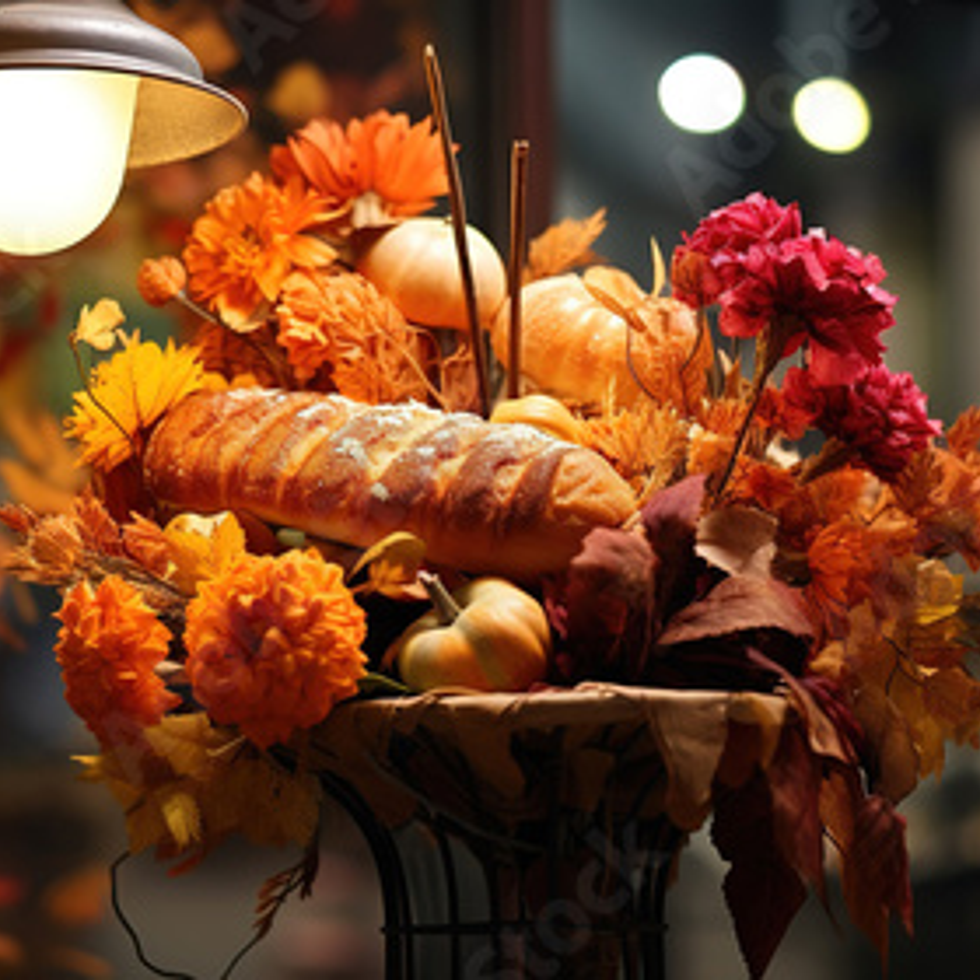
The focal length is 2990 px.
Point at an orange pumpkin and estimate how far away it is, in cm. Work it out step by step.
Pixel: (607, 341)
Opposite edges: (495, 320), (708, 362)
Size in the image = sqrt((708 - 495)**2 + (362 - 320)**2) = 217 px
Actual size ~ 11.9 cm
Distance = focal length * actual size / size in the image = 2990 * 11.9 / 217 = 164.0 cm
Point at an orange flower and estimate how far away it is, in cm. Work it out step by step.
Pixel: (274, 645)
Opposite edges: (229, 722), (323, 561)
Size in the image = sqrt((323 - 229)**2 + (722 - 561)**2) = 186 px
Actual size ~ 8.9 cm
Distance = focal length * actual size / size in the image = 2990 * 8.9 / 186 = 143.1 cm
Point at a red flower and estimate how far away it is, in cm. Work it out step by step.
Pixel: (789, 285)
Opposite edges: (691, 236), (880, 337)
Size in the image = sqrt((880 - 691)**2 + (337 - 236)**2) = 214 px
Actual size ~ 10.7 cm
Distance = focal length * actual size / size in the image = 2990 * 10.7 / 214 = 149.5 cm
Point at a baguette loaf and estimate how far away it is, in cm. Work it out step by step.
Pixel: (386, 477)
Opposite edges: (152, 442), (631, 512)
Size in the image = sqrt((631 - 152)**2 + (512 - 442)**2) = 484 px
Actual size ~ 24.6 cm
Distance = focal length * actual size / size in the image = 2990 * 24.6 / 484 = 152.0 cm
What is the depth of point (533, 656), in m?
1.455
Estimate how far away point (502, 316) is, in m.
1.667
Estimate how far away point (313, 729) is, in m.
1.474
